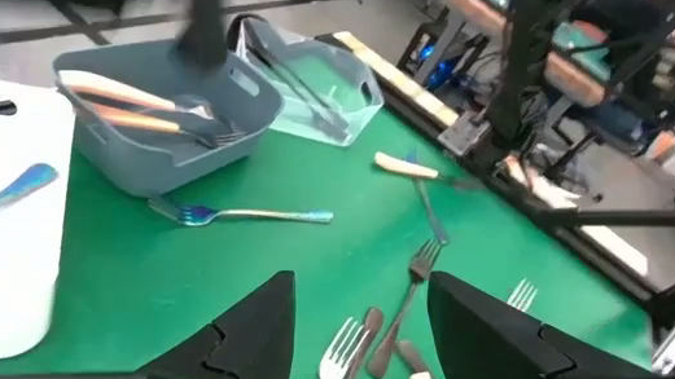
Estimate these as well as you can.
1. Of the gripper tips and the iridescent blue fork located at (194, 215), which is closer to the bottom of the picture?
the gripper tips
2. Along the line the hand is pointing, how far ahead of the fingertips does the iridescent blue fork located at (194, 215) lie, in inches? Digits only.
11.6
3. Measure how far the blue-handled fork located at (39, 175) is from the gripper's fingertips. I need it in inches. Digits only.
13.9
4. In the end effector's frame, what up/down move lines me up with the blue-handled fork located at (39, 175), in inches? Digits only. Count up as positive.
-1.2
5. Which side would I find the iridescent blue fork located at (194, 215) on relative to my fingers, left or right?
left
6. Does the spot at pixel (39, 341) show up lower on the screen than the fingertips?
yes
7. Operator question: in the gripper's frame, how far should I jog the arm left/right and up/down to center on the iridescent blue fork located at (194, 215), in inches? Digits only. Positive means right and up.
[-5.5, -3.3]
